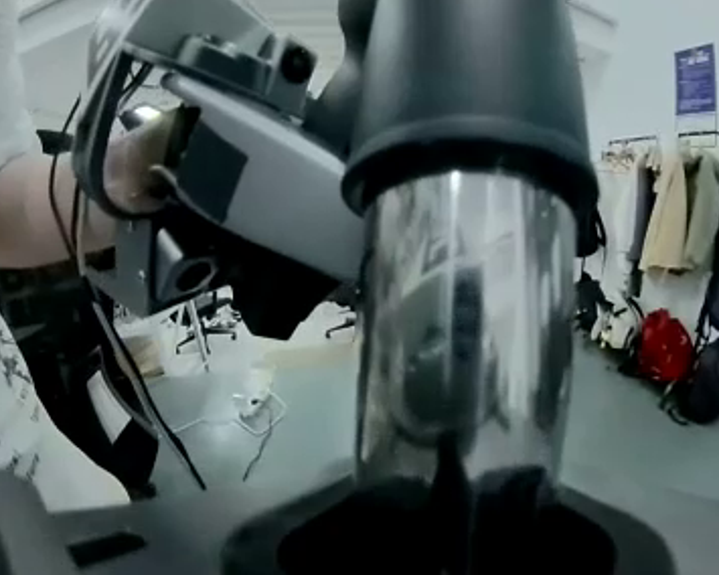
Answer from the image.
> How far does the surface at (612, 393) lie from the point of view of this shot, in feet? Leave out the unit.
4
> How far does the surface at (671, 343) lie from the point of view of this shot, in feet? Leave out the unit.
4
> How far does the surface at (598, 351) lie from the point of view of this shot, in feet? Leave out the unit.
6
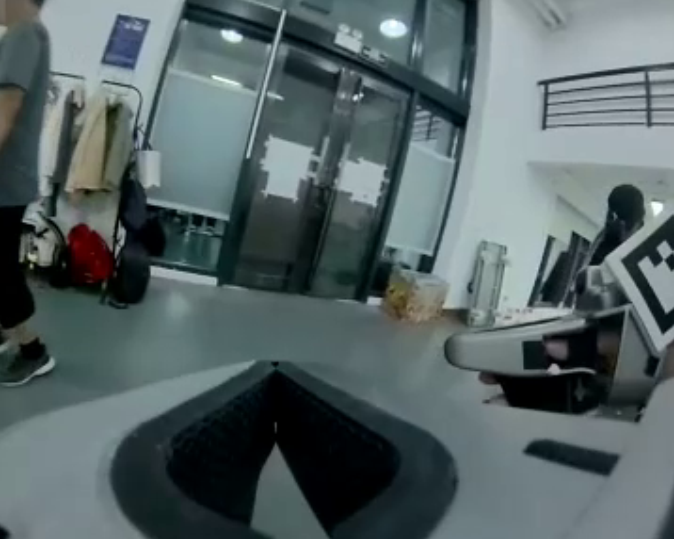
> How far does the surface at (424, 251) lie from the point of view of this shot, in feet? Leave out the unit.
13
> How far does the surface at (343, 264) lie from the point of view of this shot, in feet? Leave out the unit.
11
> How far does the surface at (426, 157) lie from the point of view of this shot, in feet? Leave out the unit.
11
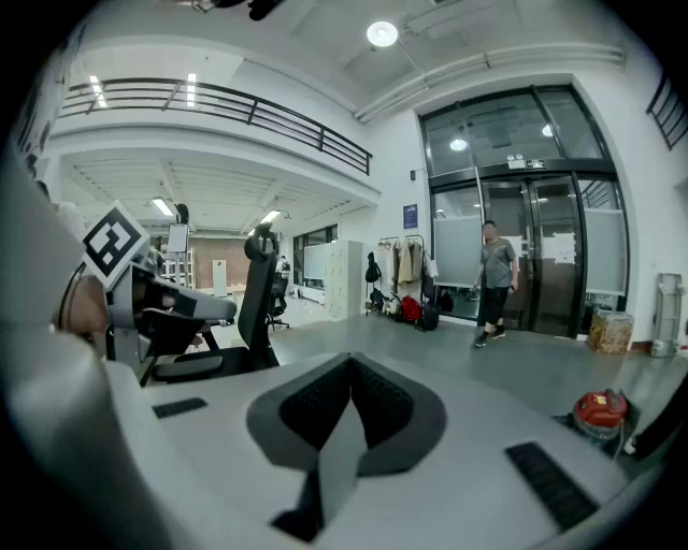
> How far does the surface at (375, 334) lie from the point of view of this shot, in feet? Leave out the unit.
8
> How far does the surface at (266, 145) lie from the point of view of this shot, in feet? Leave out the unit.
6
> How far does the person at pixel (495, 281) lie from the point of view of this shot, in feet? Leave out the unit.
6
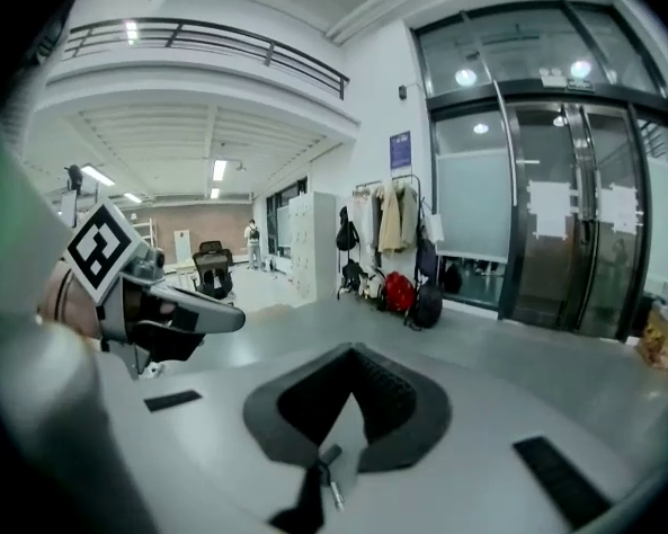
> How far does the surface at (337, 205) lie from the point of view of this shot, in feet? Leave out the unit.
9
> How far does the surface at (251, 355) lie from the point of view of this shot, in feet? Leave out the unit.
5
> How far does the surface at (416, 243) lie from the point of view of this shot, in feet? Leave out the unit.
5
